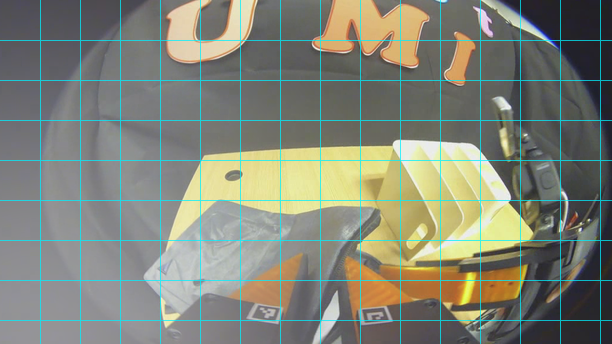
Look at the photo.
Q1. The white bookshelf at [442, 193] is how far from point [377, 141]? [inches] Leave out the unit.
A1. 18.7

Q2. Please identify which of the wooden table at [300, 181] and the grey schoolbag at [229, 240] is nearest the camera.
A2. grey schoolbag

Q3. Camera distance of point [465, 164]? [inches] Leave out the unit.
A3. 16.7

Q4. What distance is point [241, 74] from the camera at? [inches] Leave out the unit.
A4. 18.7

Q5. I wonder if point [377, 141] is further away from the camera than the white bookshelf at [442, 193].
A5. yep

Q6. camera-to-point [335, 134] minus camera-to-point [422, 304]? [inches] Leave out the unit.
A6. 25.3

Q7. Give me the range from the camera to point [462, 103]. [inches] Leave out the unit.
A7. 24.4

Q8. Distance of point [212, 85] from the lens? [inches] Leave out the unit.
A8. 18.9

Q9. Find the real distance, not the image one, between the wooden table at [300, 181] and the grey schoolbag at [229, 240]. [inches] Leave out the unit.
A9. 11.8

